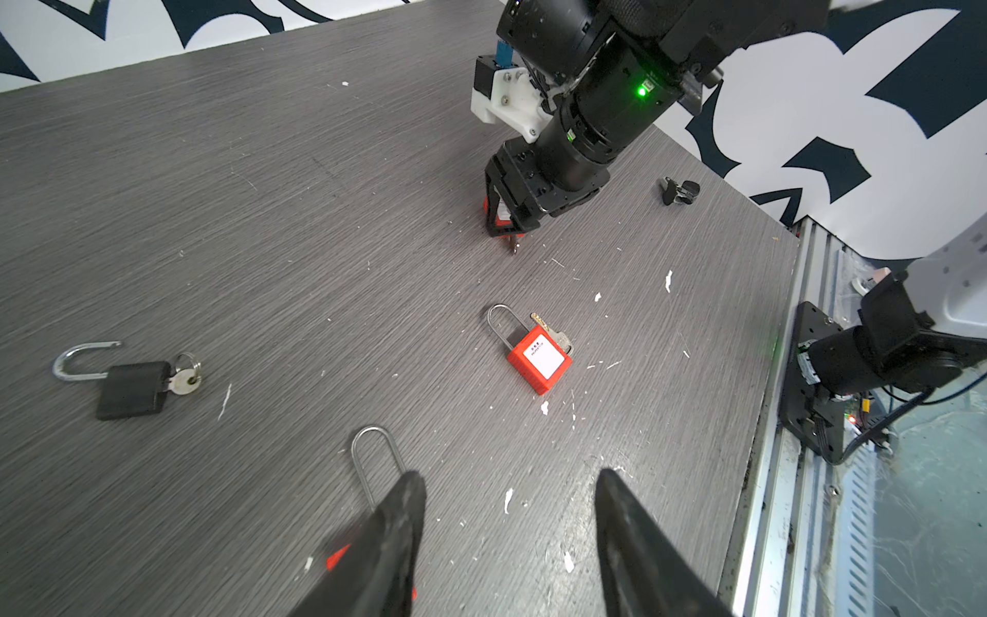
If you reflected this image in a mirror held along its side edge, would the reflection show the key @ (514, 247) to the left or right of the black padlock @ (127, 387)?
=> left
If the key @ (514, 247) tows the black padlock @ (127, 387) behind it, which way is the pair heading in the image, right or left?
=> right
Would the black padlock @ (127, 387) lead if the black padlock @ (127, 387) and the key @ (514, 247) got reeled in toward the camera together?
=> yes
